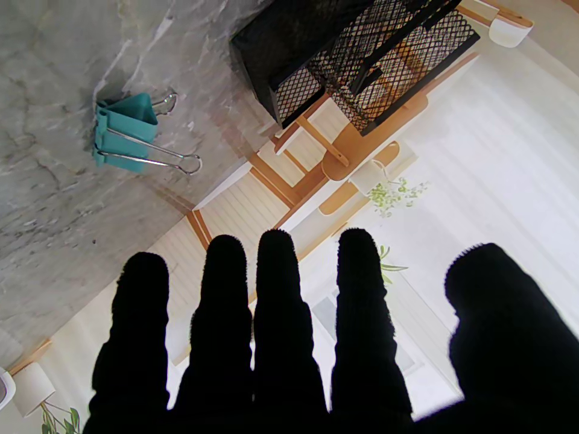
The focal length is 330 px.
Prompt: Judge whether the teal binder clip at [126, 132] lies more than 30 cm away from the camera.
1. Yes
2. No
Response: 2.

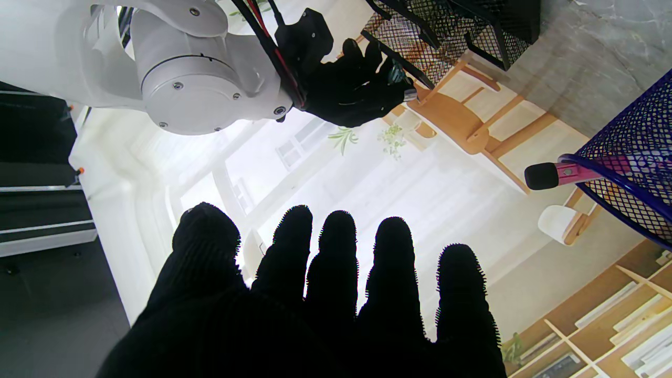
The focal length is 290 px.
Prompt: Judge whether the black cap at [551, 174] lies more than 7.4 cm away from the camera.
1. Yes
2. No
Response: 1.

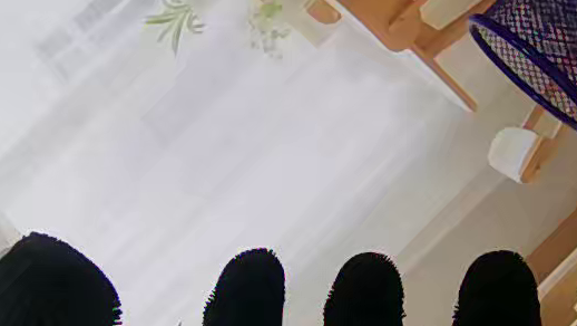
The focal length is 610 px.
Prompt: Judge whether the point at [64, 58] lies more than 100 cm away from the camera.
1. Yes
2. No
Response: 2.

